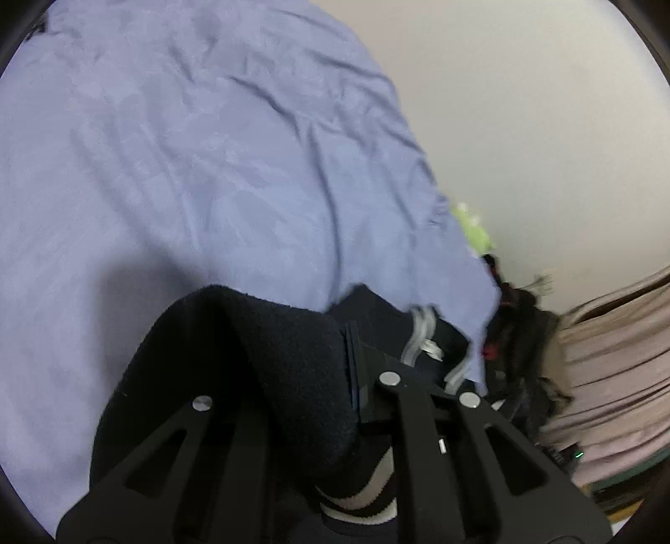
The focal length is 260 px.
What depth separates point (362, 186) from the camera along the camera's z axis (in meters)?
0.256

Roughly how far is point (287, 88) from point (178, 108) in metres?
0.107

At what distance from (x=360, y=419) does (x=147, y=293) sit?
0.433 ft

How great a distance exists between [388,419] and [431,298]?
0.329 meters

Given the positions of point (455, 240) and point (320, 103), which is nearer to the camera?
point (320, 103)

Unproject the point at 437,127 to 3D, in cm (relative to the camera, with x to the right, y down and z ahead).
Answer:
(29.3, -40.6, 60.4)

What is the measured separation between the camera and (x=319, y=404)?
67 mm

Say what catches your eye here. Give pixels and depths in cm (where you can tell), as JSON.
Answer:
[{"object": "dark striped-cuff garment", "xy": [268, 360]}, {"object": "lilac bed sheet", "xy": [168, 168], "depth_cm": 13.3}]

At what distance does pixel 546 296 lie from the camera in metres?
0.915

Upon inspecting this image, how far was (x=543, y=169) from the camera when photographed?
55.8cm

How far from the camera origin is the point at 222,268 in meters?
0.156

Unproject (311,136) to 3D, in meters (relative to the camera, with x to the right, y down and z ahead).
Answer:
(-0.021, -0.124, 0.215)

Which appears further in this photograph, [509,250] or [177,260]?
[509,250]

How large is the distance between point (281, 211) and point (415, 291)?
7.93 inches

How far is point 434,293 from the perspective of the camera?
15.19 inches

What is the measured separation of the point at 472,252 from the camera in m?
0.572

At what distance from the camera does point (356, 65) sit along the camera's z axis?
255 millimetres
